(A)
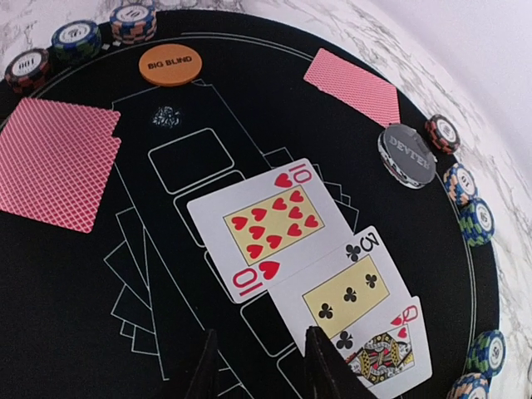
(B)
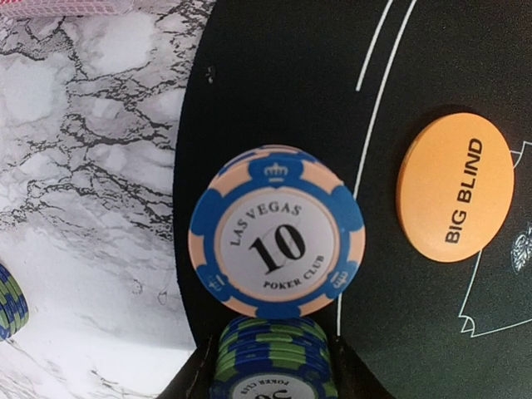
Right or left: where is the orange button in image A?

Left.

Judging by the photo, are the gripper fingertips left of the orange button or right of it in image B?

Left.

